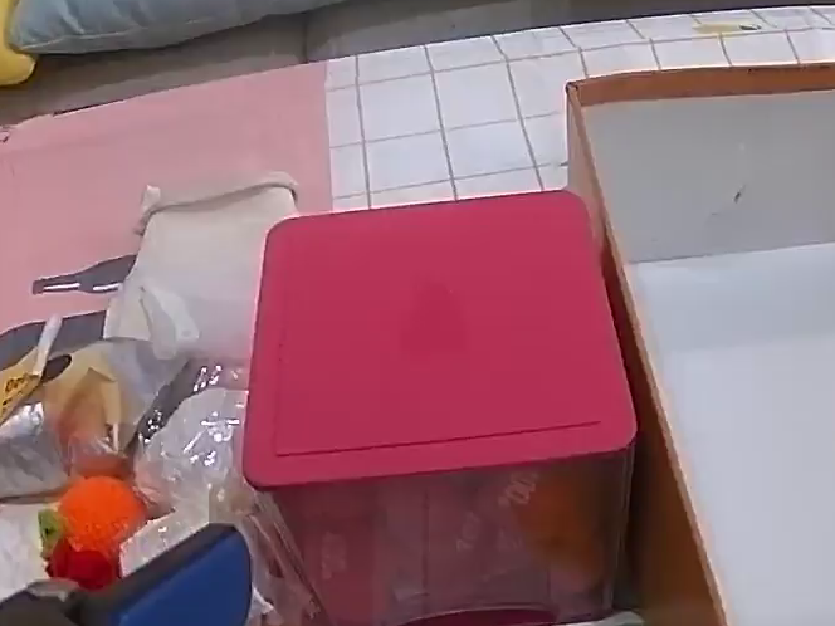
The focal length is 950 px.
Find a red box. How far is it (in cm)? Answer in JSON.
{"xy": [442, 410], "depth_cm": 27.9}
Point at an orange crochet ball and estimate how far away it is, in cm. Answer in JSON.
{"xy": [99, 512], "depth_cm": 33.1}
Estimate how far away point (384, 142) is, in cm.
56.1
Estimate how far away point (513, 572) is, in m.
0.322
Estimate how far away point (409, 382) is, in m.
0.286
